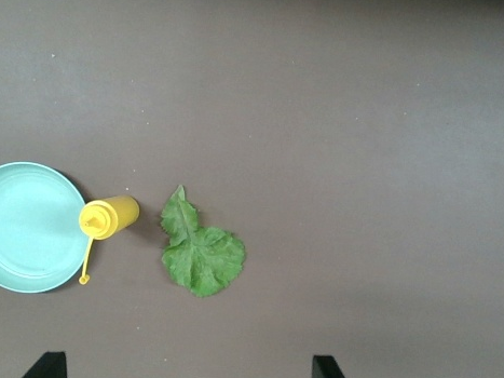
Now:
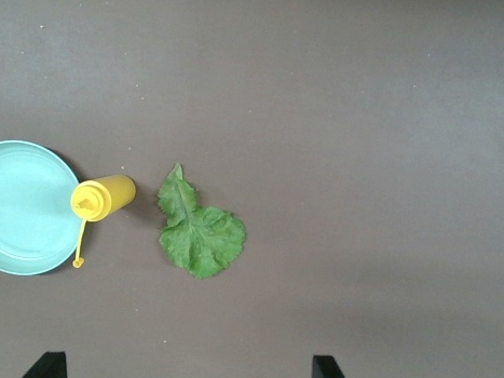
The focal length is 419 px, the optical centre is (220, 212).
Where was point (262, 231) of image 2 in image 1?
[262, 251]
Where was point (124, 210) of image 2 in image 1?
[128, 229]
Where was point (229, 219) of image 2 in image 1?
[229, 239]
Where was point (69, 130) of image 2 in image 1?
[77, 152]
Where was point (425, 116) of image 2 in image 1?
[416, 141]
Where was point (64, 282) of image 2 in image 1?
[68, 299]
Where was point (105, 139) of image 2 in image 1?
[111, 162]
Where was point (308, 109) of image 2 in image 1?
[305, 134]
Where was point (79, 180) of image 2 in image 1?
[85, 201]
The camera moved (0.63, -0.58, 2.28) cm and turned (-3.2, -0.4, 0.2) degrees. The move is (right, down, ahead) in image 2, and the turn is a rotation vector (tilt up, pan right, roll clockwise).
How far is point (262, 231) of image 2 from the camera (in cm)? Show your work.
Match in image 1: (262, 251)
Lens distortion: small
Corrected for the turn = (262, 251) rotated by (3.2, 0.4, -0.2) degrees = (265, 227)
Disparity in y = 227 − 231 = -4 px, too small to triangulate
Estimated depth ≈ 62.3 cm
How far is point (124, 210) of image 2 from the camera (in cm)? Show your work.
Match in image 1: (128, 229)
Lens distortion: small
Corrected for the turn = (128, 229) rotated by (3.2, 0.4, -0.2) degrees = (131, 206)
Disparity in x = 131 − 124 = 7 px, too small to triangulate
Estimated depth ≈ 62.6 cm
